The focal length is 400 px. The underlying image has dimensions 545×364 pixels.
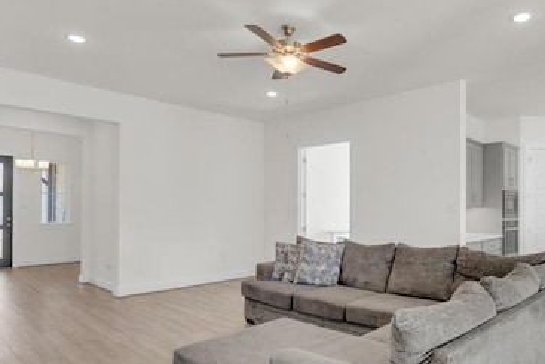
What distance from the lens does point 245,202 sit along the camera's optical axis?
7.40 meters

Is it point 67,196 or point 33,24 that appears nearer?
point 33,24

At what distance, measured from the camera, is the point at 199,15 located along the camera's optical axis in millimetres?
3603

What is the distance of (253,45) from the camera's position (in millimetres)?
4123

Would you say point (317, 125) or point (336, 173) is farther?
point (336, 173)

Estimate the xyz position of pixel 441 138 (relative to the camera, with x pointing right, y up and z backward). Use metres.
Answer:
(2.15, 0.54, -4.76)

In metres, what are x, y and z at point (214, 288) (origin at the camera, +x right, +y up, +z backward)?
(-0.83, -1.67, -6.26)

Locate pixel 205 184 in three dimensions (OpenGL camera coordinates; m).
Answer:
(-1.02, -0.08, -6.91)

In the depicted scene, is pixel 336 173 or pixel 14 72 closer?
pixel 14 72

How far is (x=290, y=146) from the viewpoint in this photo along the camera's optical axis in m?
7.10

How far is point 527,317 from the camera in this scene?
175 cm

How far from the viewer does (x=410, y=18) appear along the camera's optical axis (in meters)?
3.32

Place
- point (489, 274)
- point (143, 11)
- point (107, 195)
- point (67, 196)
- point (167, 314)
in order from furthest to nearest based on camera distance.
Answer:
point (67, 196) > point (107, 195) > point (167, 314) > point (143, 11) > point (489, 274)

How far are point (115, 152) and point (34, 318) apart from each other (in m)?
2.39

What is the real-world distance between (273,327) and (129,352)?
1.67 meters

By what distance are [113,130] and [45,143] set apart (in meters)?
3.92

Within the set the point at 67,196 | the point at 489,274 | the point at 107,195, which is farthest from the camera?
the point at 67,196

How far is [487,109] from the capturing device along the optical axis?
6055mm

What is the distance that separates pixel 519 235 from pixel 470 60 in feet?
12.5

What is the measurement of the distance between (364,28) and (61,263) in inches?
338

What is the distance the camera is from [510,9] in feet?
9.93

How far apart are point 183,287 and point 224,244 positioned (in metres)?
1.04

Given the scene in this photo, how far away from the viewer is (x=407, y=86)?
5063mm
